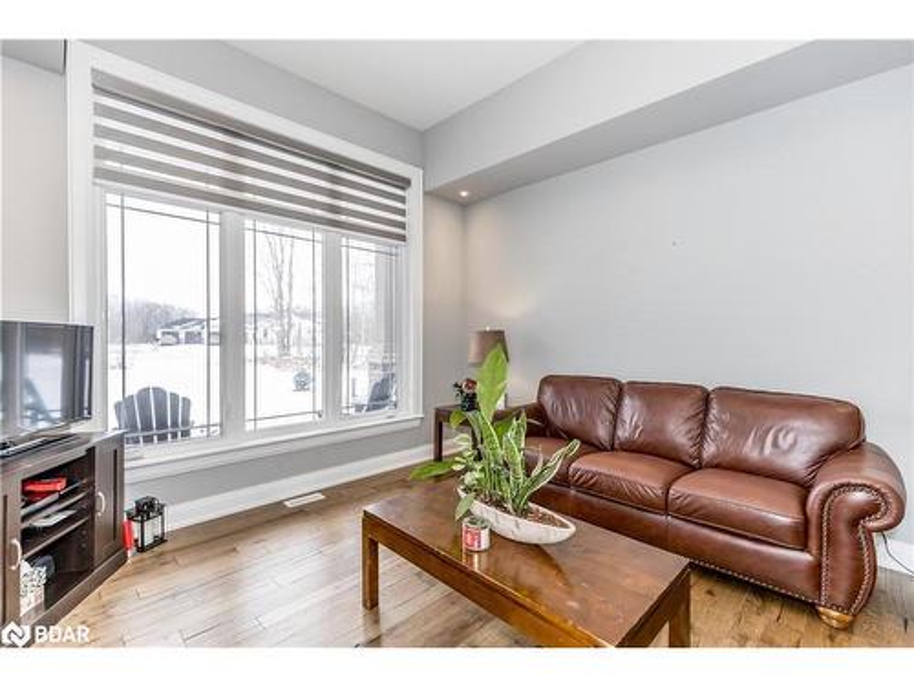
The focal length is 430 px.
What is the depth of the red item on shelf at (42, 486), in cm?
180.3
